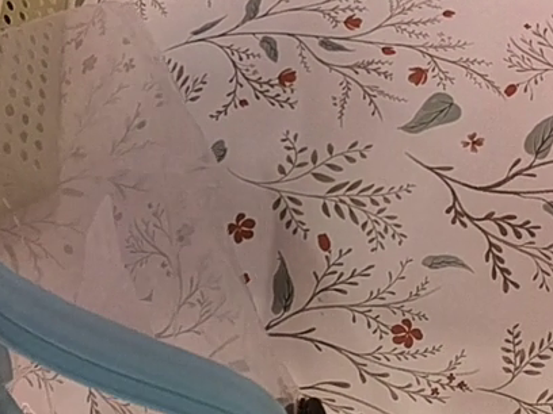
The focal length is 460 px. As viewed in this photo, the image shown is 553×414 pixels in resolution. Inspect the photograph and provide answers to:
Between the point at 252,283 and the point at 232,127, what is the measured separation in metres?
0.09

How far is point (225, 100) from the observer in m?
0.28

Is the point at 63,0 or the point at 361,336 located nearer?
the point at 361,336

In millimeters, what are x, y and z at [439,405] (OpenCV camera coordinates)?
(76, 95, 197)

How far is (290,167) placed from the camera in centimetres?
25.3

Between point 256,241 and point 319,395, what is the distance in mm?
88

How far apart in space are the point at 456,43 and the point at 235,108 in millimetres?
136

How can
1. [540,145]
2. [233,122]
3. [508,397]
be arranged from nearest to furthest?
1. [508,397]
2. [540,145]
3. [233,122]

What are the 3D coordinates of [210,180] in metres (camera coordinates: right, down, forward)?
(-0.038, -0.015, 0.269)

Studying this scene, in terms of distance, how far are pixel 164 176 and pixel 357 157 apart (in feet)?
0.38

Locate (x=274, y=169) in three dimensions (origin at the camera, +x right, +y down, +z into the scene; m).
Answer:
(-0.001, -0.021, 0.256)

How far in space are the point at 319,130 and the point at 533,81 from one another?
0.12 m

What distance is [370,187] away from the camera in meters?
0.23

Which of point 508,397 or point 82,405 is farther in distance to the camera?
point 82,405

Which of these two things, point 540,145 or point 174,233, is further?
point 174,233

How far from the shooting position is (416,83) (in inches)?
9.42

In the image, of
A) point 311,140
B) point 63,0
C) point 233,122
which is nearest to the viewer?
point 311,140

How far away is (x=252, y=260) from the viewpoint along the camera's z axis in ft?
0.81

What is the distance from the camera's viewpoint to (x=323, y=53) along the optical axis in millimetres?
264

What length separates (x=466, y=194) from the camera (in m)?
0.22

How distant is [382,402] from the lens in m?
0.21

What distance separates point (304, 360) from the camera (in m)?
0.23

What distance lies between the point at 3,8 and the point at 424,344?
353 mm
